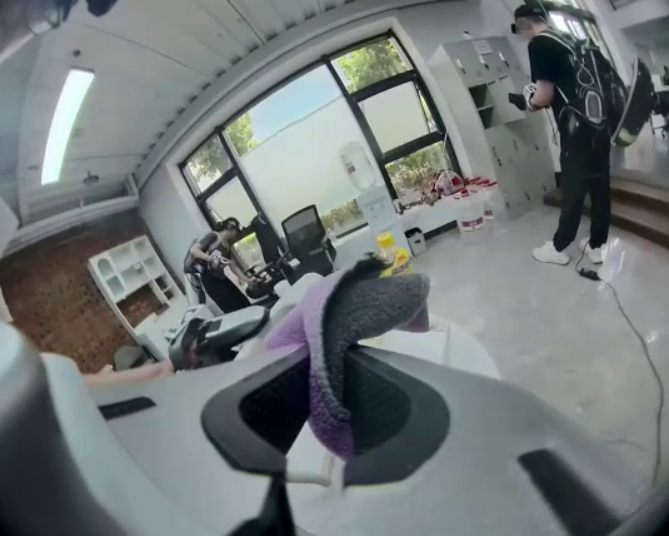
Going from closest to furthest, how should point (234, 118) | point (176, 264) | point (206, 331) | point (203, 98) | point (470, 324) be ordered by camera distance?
point (206, 331) < point (470, 324) < point (203, 98) < point (234, 118) < point (176, 264)

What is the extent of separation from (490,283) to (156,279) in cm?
416.3

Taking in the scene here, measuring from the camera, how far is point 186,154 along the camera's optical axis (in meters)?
2.148

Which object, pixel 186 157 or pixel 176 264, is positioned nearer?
pixel 186 157

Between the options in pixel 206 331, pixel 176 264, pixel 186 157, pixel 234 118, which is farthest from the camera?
pixel 176 264

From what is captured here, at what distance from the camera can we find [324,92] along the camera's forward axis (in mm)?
1780

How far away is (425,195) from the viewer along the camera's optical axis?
2.060 meters

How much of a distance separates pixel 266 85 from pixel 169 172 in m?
1.911

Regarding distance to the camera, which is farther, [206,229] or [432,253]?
[206,229]

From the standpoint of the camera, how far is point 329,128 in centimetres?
198.4

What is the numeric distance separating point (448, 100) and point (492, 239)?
152.2cm

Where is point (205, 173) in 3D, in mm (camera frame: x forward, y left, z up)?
(2340, 1997, 1431)

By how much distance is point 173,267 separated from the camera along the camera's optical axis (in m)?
2.742

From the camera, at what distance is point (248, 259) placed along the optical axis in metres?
2.901

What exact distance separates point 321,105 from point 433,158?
5.122ft

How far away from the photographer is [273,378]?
0.079 m

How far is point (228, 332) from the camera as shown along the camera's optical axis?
0.185 meters

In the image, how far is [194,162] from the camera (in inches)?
89.37

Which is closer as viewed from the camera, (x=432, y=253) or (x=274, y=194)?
(x=432, y=253)

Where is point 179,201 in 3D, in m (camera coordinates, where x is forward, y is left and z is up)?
(2.230, 2.341, 0.968)

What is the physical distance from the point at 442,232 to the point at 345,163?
1388 millimetres

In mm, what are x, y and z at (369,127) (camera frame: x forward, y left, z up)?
(1889, -434, 1677)

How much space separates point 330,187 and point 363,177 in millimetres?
716
